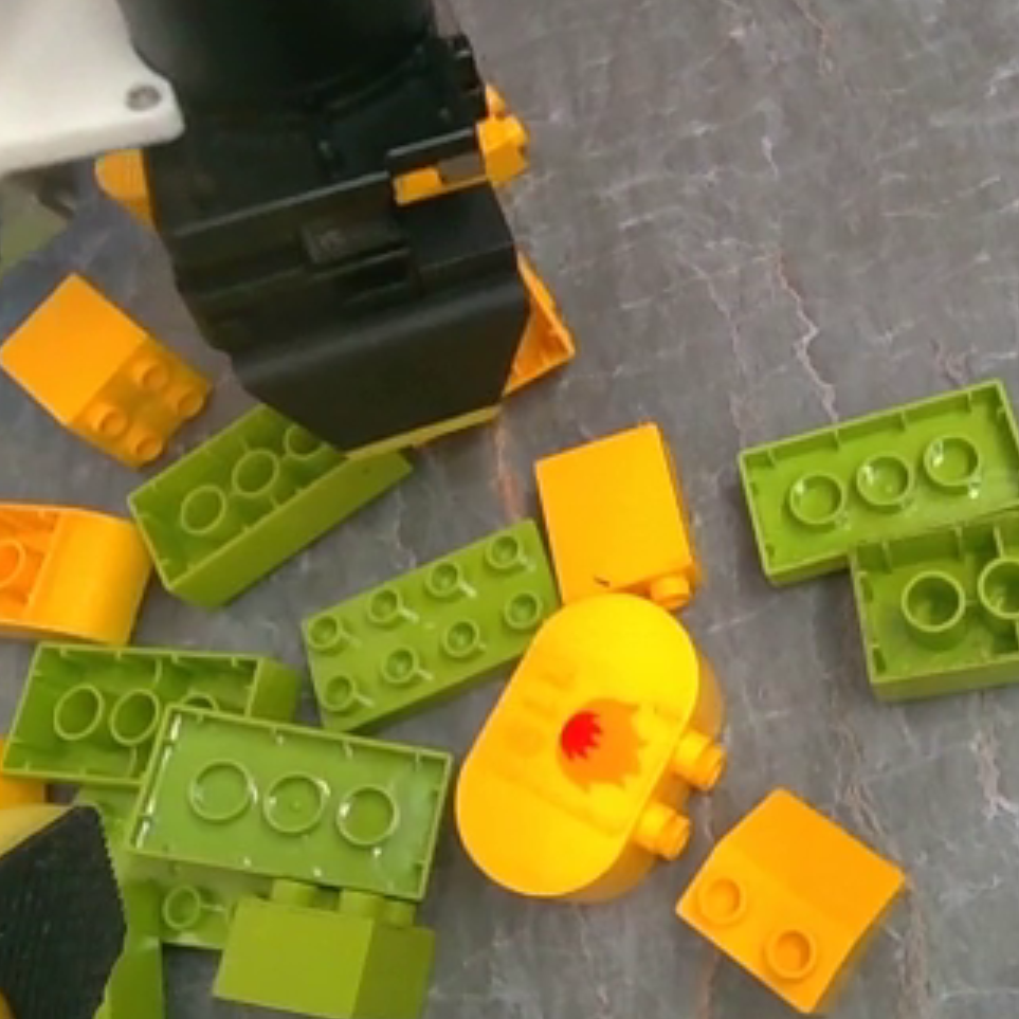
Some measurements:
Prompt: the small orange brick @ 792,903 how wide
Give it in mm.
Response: 33 millimetres.

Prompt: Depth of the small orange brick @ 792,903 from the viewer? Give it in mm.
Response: 235 millimetres.

